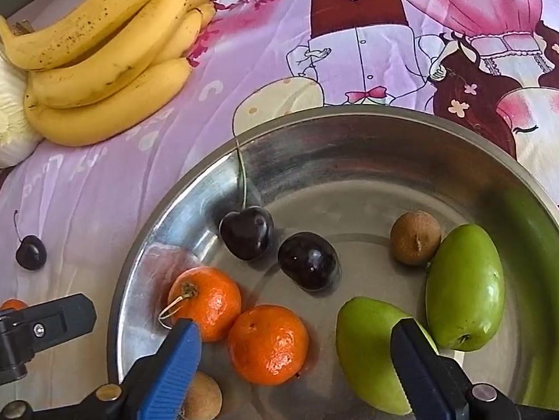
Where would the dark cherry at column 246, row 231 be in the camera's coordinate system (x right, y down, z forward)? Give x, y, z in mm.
(-24, 0, 178)
